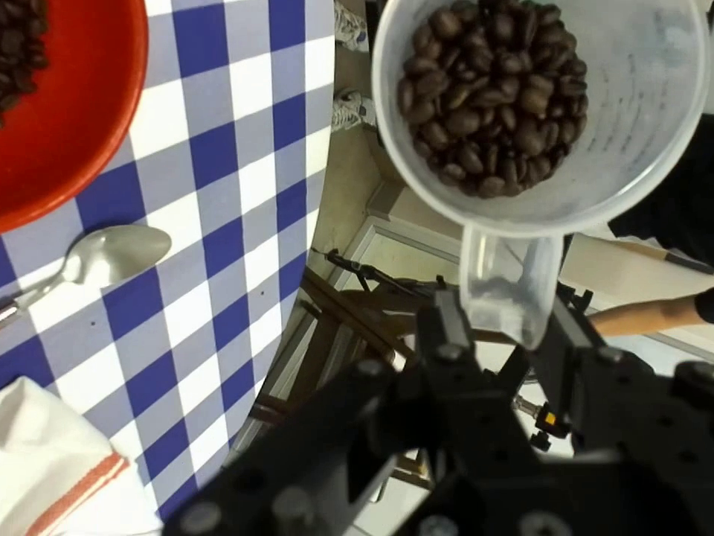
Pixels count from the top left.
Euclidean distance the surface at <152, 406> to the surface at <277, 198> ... 19 centimetres
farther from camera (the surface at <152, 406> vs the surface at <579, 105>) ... the surface at <152, 406>
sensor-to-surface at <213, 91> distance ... 38 centimetres
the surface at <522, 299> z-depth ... 16 centimetres
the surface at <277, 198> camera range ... 47 centimetres
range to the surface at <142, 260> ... 35 centimetres
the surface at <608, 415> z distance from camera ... 11 centimetres
